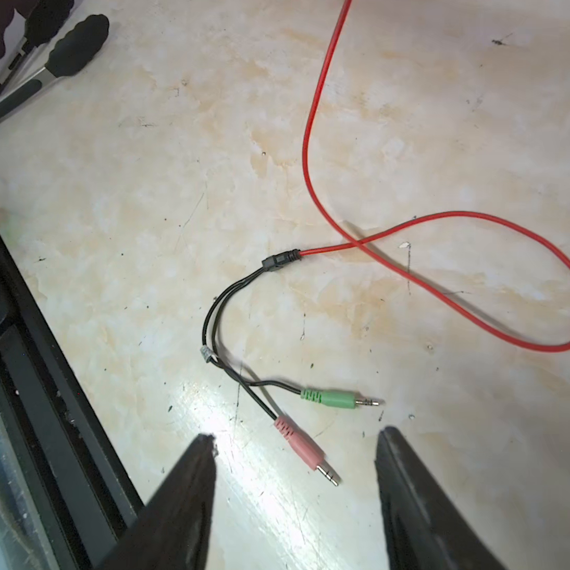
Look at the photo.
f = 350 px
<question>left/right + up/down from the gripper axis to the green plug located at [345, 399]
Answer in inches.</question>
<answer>right: 1.3 in, down: 3.4 in</answer>
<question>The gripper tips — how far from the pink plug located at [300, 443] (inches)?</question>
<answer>about 5.3 in</answer>
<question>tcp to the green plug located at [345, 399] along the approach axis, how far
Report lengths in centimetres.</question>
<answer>about 9.1 cm</answer>
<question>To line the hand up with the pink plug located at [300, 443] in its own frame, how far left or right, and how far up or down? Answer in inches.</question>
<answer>right: 0.2 in, down: 4.3 in</answer>
